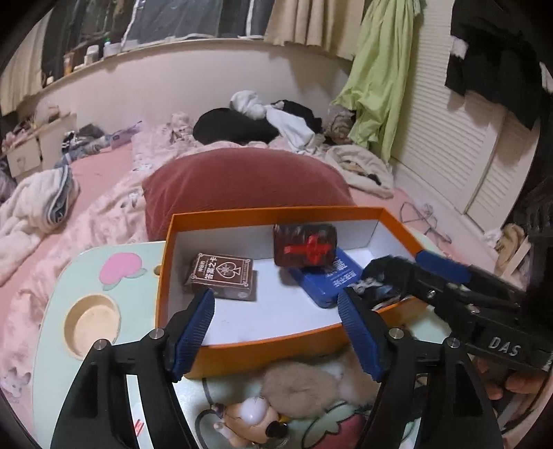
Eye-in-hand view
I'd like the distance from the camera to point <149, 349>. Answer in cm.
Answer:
6.0 cm
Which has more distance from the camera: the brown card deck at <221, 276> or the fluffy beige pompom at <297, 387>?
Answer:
the brown card deck
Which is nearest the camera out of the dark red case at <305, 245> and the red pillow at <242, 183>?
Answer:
the dark red case
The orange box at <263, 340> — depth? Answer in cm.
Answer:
9.8 cm
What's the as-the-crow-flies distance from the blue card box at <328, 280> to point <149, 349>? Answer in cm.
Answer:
17.1 cm
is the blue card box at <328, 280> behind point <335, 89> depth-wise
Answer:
no
